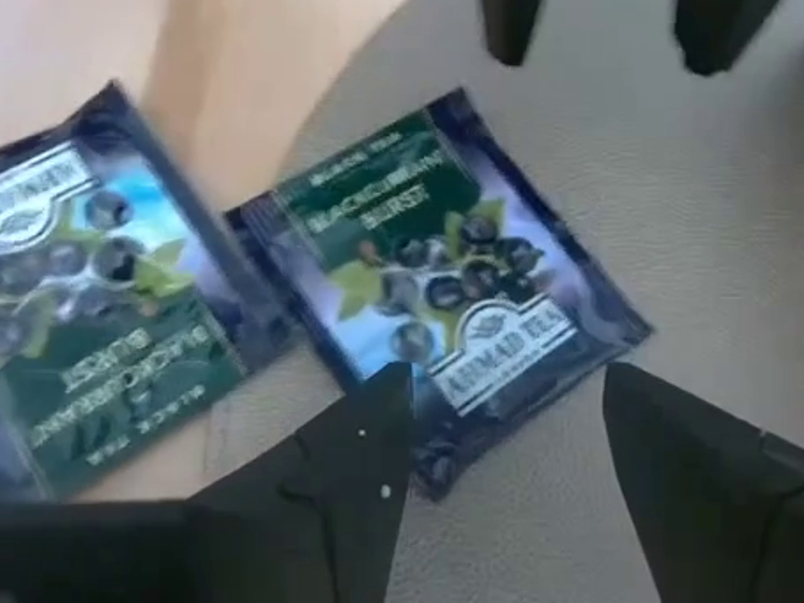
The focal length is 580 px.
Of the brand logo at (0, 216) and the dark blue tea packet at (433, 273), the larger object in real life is the dark blue tea packet.
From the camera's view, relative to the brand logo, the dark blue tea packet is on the right.
